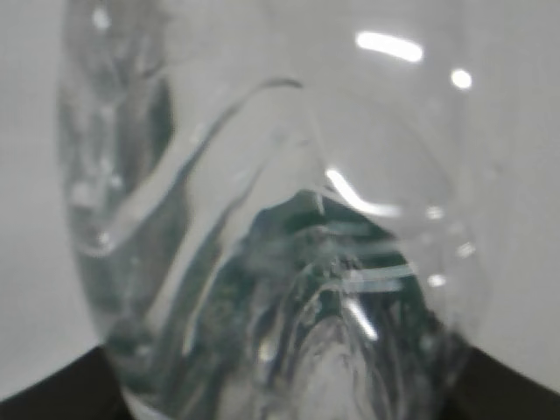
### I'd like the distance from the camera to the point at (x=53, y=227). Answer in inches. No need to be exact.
11

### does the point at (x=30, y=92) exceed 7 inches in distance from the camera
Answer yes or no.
Yes

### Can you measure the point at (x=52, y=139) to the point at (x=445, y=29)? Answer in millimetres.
313

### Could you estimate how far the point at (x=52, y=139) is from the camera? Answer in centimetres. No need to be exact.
29

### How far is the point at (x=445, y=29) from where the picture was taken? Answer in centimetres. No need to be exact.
36

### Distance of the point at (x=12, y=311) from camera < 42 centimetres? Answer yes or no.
Yes

